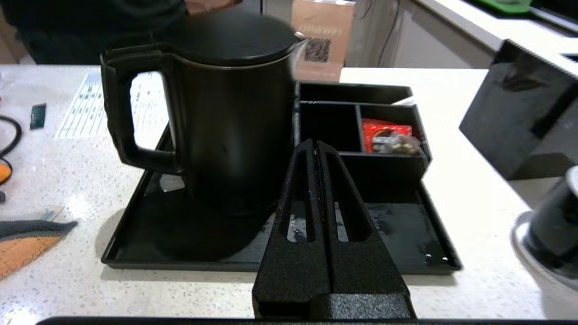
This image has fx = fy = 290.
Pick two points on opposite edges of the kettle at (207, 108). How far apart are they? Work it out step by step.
True size ~ 17.2 cm
Edge pixels: (104, 96), (291, 119)
Size in pixels = sqrt((291 - 104)**2 + (119 - 96)**2) = 188 px
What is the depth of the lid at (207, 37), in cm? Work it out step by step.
True size ~ 12.2 cm
Edge pixels: (154, 37), (297, 37)
Size in pixels = 297 - 154 = 143 px
Depth = focal length * true size / size in pixels = 290 * 12.2 / 143 = 24.7 cm
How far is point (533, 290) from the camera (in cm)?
30.6
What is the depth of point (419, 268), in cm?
30.8
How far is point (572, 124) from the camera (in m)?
0.35
